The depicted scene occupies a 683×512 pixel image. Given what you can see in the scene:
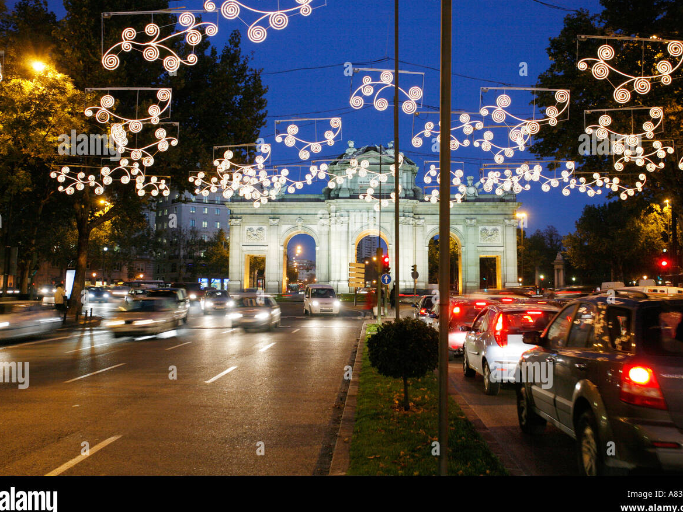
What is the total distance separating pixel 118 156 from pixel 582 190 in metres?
18.9

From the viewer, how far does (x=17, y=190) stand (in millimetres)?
21887

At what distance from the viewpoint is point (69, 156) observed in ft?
87.4

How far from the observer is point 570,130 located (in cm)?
2460

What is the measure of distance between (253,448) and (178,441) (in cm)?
100

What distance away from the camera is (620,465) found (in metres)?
4.82

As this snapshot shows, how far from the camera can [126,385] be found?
1146 centimetres

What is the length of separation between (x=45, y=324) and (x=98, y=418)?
1496cm

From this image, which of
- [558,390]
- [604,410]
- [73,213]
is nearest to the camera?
[604,410]

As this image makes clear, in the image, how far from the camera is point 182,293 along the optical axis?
25.2m

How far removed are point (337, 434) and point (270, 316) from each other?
17.7 m

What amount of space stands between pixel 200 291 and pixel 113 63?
149 feet

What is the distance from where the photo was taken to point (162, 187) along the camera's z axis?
26.8 metres

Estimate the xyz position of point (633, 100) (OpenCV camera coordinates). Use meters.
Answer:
(10.99, -5.86, 22.09)

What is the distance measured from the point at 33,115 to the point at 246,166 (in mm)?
7847

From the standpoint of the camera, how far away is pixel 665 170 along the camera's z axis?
84.5 feet

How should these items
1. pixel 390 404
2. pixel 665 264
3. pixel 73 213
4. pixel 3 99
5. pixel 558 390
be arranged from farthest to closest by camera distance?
pixel 73 213 → pixel 665 264 → pixel 3 99 → pixel 390 404 → pixel 558 390

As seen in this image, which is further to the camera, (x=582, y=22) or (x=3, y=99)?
(x=582, y=22)

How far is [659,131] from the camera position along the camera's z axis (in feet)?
74.0

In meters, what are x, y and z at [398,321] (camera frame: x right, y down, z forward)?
(0.90, 1.04, 9.35)

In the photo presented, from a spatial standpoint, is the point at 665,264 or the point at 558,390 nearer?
the point at 558,390

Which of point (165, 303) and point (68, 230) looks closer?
point (165, 303)

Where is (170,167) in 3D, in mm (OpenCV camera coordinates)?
(-7706, -4001, 26691)
